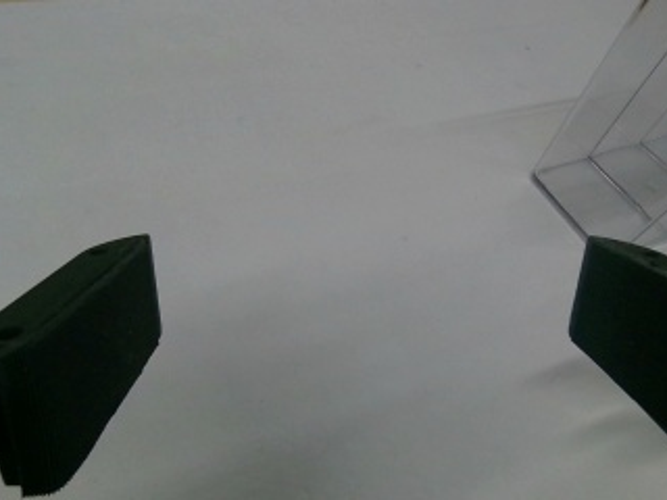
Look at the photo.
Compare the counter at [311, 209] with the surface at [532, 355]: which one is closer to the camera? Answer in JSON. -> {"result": "surface at [532, 355]"}
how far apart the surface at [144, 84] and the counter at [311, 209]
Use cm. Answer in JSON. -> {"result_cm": 12.2}
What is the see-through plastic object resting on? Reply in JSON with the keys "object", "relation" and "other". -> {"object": "see-through plastic object", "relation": "on", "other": "white surface"}
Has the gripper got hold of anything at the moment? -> No, there is nothing between its two fingers.
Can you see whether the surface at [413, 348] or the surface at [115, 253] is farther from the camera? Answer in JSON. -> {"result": "surface at [413, 348]"}
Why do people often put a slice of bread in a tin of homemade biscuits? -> The bread gives off moisture, which helps keep the biscuits soft.
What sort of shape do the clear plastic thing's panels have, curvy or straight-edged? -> Flat and straight-edged
